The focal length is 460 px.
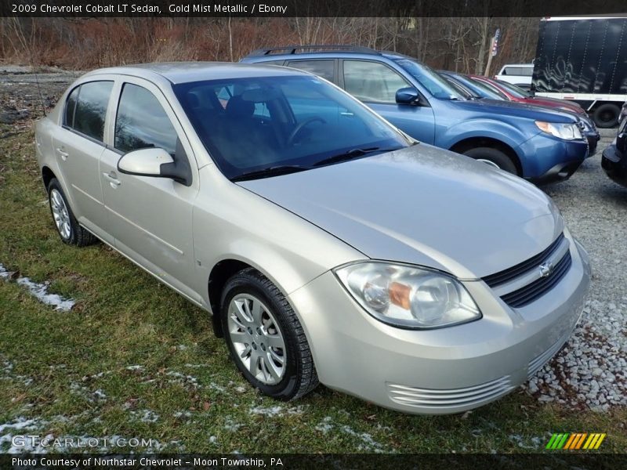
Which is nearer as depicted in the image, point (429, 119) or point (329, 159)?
point (329, 159)

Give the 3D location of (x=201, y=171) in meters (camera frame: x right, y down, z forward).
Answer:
(-0.61, -0.34, 2.50)

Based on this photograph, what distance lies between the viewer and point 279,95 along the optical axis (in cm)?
313

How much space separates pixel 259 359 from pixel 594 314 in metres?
2.37

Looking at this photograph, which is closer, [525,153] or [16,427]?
[16,427]

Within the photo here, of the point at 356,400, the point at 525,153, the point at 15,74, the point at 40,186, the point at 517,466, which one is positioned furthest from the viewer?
the point at 15,74

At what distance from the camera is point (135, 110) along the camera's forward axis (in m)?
3.10

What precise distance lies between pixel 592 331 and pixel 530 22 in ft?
101

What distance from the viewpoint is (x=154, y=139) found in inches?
114

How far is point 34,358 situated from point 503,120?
5038 millimetres

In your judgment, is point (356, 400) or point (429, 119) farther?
point (429, 119)

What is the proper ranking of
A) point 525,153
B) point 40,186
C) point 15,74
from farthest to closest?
point 15,74
point 40,186
point 525,153

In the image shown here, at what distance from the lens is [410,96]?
5371mm

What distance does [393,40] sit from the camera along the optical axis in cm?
2908

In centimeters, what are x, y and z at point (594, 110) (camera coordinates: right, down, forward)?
(821, -363, 1356)

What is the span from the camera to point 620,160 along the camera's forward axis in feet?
17.7

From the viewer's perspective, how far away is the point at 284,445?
7.14 feet

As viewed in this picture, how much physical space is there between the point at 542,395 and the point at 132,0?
80.0 feet

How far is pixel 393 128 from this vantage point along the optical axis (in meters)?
3.46

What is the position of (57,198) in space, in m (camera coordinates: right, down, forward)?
(-2.41, -0.34, 4.38)

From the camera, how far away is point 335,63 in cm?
604

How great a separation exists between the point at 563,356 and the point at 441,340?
57.1 inches

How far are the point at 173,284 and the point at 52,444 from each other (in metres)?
1.06
